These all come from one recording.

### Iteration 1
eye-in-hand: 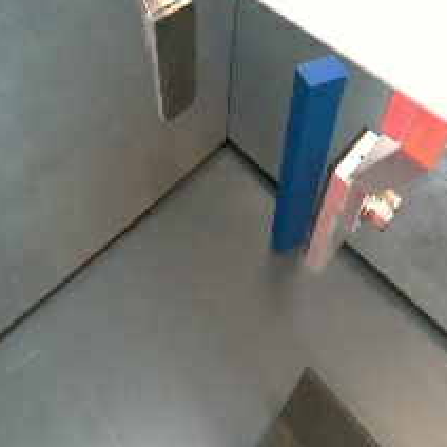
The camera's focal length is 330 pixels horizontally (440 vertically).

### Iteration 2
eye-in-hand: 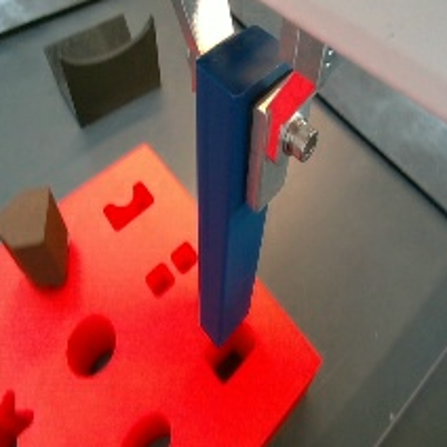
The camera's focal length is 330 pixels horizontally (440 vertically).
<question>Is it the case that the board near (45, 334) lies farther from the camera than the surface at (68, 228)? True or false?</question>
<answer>false</answer>
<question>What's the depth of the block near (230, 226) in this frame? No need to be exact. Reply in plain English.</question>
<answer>By my estimate, the block near (230, 226) is 152 millimetres from the camera.</answer>
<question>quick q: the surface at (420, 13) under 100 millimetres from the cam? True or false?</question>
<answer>true</answer>
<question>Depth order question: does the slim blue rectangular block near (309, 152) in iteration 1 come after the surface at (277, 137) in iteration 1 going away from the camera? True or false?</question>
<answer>false</answer>
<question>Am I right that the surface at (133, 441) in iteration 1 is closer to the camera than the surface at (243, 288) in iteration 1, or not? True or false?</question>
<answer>true</answer>
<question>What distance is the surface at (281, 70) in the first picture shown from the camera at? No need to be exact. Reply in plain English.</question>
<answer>Along the camera's viewing axis, the surface at (281, 70) in the first picture shown is 383 millimetres out.</answer>
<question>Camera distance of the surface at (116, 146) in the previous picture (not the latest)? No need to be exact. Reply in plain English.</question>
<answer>The distance between the lens and the surface at (116, 146) in the previous picture (not the latest) is 340 millimetres.</answer>
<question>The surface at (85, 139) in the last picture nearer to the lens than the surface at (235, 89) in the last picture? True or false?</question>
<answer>false</answer>
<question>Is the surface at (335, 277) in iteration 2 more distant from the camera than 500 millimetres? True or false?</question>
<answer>false</answer>
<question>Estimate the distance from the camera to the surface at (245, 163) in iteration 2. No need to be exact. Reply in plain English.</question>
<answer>Looking through the camera, the surface at (245, 163) in iteration 2 is about 135 millimetres away.</answer>
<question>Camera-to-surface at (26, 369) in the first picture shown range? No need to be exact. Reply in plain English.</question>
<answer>Relative to the camera, the surface at (26, 369) in the first picture shown sits at a depth of 282 millimetres.</answer>
